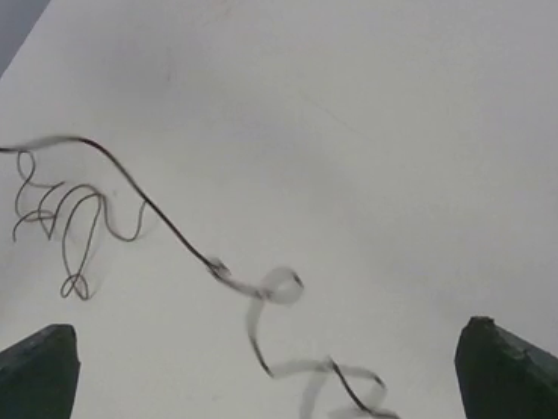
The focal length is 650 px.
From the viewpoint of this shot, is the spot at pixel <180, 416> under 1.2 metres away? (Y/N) Y
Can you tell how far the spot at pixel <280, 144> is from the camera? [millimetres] Around 528 millimetres
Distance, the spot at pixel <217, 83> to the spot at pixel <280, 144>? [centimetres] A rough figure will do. Around 10 centimetres
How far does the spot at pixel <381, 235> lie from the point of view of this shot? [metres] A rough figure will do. Around 0.45 metres
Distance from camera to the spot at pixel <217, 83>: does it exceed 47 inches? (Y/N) N
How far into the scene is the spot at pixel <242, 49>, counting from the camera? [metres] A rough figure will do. Around 0.59 metres
